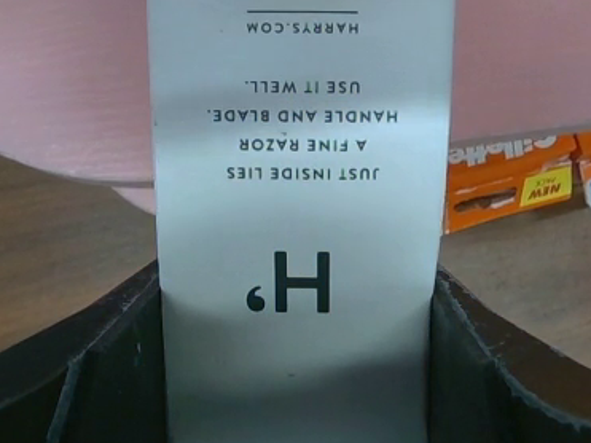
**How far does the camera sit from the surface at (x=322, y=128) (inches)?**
About 4.4 inches from the camera.

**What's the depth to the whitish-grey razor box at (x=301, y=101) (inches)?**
It's about 4.3 inches away.

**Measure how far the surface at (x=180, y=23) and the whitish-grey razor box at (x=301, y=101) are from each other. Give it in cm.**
It's about 2.5 centimetres.

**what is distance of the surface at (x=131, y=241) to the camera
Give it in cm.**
It's 36.9 centimetres away.

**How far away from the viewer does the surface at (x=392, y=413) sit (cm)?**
I'd say 12.5 centimetres.

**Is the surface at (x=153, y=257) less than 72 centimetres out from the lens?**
yes

